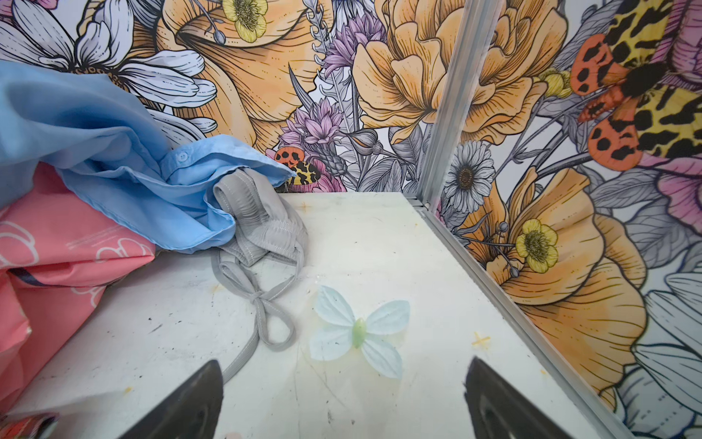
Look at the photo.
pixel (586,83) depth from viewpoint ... 0.264 m
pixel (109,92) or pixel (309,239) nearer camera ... pixel (109,92)
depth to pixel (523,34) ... 0.331 m
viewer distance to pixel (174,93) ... 0.373 m
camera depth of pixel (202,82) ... 0.372 m
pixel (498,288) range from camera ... 0.381 m
